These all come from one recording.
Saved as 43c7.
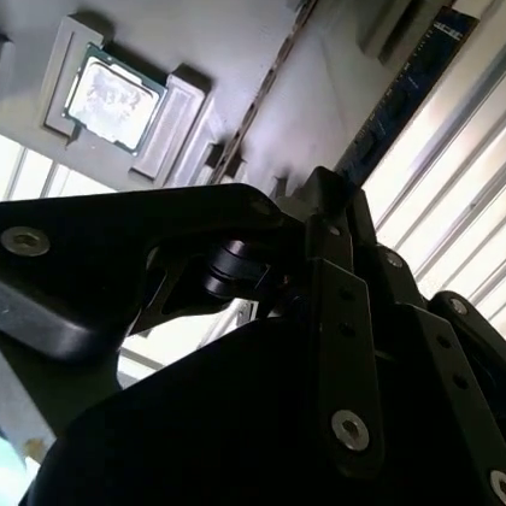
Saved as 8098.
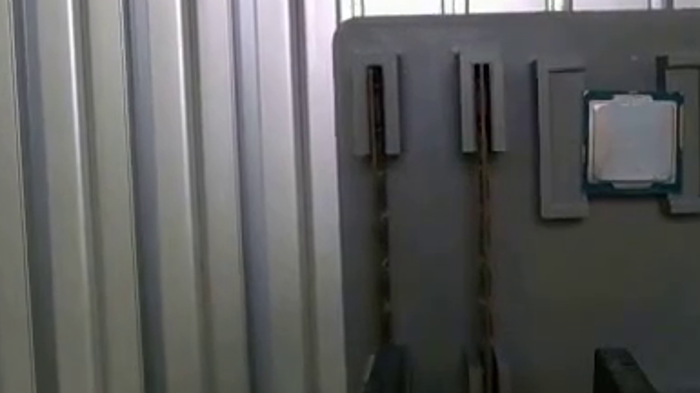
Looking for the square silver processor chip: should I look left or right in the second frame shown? Right.
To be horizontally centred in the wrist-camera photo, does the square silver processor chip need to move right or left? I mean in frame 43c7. Right.
